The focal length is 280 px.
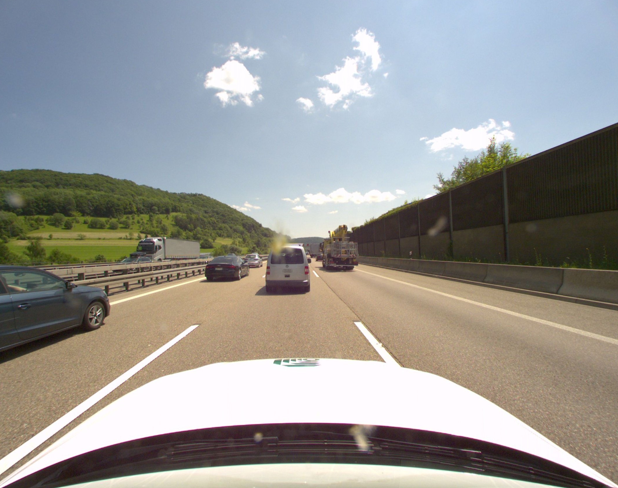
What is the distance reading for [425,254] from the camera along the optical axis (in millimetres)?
19756

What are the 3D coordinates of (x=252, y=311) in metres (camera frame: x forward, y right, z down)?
(7.22, -1.50, 1.74)

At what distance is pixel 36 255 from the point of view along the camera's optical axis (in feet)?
209

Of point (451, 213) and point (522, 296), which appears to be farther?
point (451, 213)

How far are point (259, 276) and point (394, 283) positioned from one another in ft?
29.6

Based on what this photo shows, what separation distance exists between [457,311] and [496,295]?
12.1 feet

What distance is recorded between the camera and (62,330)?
477cm

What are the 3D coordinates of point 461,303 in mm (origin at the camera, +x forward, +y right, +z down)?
(8390, 4319, 1706)

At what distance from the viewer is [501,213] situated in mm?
14923

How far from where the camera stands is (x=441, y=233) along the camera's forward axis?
20851mm

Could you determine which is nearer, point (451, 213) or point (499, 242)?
point (499, 242)

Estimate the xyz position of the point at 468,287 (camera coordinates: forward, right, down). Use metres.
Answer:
(11.80, 6.33, 1.77)

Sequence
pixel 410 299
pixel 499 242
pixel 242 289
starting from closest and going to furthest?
pixel 410 299
pixel 242 289
pixel 499 242

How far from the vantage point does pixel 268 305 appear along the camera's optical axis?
322 inches

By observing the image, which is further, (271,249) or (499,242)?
(499,242)

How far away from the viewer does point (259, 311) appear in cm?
725

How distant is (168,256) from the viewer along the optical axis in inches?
1553

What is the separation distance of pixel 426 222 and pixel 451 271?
8.13 metres

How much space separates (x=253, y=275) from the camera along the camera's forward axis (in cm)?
1944

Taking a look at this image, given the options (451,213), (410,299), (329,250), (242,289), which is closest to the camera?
(410,299)

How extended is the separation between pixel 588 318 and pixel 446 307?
2.74 meters

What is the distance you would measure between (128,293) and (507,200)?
58.4 ft

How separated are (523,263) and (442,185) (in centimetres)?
1084
